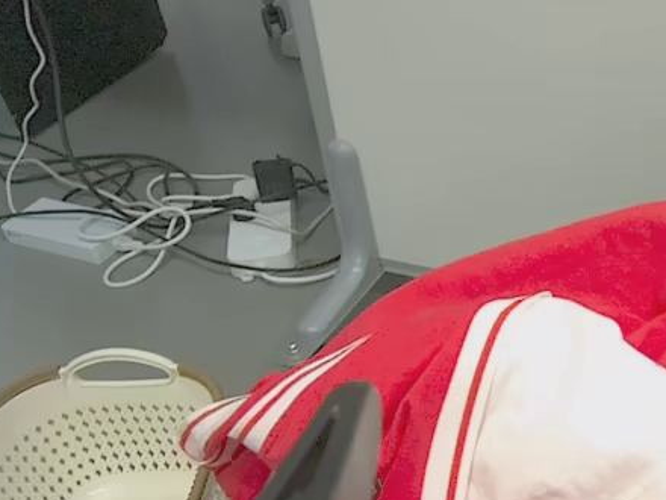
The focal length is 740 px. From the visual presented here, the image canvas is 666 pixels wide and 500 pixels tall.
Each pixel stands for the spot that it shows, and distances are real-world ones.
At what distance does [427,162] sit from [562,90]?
191 millimetres

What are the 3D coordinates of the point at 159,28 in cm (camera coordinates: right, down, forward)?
(-40.4, -54.1, 209.9)

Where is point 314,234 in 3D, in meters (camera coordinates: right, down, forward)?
(-0.025, -0.025, 1.266)

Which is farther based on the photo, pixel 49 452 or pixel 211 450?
pixel 49 452

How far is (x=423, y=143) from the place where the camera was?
33.67 inches

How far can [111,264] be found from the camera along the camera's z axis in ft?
4.226

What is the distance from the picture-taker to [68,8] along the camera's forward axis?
1697 mm

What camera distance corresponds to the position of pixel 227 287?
119.6cm

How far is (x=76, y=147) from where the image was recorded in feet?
5.521

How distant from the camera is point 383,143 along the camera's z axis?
0.886 metres

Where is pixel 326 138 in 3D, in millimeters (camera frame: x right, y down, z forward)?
(-3, -128, 924)

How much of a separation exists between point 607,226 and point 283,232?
891 mm

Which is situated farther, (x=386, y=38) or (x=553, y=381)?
(x=386, y=38)

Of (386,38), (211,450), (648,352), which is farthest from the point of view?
(386,38)

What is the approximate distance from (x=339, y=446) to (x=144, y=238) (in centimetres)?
126.0

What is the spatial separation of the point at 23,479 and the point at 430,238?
0.502 m

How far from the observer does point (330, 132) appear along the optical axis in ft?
2.999

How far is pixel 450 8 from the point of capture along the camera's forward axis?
746mm

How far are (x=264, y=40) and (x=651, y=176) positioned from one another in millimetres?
1511

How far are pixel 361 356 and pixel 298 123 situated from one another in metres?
1.389

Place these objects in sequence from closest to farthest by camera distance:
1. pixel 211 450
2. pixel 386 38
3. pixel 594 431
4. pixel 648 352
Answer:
pixel 594 431 < pixel 648 352 < pixel 211 450 < pixel 386 38

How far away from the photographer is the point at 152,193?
1.459 metres

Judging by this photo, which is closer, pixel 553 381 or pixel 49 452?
pixel 553 381
